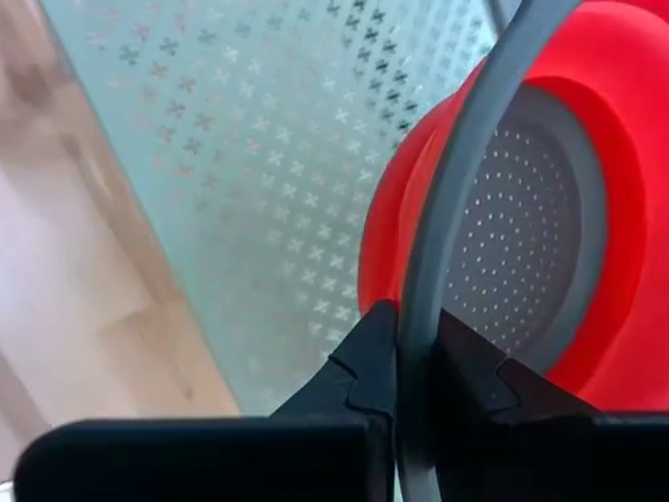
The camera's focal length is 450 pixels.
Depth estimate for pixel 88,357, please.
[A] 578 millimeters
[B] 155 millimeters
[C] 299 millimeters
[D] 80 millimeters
C
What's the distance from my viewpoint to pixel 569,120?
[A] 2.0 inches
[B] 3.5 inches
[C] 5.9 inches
C
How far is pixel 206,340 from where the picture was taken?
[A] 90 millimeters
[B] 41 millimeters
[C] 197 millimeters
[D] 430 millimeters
C
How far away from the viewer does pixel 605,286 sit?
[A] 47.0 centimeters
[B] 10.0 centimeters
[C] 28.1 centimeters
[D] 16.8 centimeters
D
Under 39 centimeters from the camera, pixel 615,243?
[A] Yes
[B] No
A
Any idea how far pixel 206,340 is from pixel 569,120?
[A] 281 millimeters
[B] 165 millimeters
B
